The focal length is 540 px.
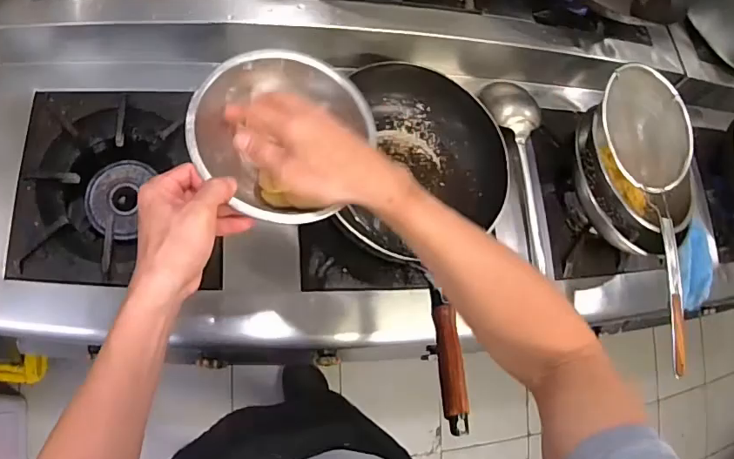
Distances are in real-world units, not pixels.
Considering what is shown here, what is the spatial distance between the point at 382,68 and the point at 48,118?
1.679ft

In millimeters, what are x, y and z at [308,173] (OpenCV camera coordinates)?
(-48, -46, 440)

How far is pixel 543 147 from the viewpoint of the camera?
92.8 centimetres

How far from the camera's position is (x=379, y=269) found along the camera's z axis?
2.398ft

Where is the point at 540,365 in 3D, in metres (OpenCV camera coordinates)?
(0.145, 0.110, 0.412)

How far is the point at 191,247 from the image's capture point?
391 millimetres

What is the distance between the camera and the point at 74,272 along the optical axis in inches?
24.15

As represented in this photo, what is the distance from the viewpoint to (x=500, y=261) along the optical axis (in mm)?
407

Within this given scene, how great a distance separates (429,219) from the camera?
42.4cm

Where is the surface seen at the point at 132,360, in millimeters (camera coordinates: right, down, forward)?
(-169, 102, 364)

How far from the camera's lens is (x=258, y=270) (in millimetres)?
720

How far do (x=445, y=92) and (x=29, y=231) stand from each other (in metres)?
0.639

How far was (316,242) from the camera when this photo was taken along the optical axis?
2.354 ft

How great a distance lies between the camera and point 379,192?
0.430m

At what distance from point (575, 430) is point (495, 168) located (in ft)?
1.689
